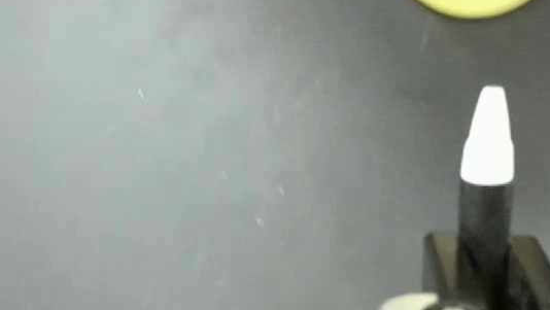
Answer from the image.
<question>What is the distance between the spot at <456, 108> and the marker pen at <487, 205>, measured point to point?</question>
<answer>Close to 8 inches.</answer>
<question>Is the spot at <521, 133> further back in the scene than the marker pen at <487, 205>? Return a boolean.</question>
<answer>true</answer>
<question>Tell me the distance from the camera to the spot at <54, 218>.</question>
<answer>Looks like 16 inches.</answer>
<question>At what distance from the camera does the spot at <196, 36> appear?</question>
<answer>I'd estimate 15 inches.</answer>
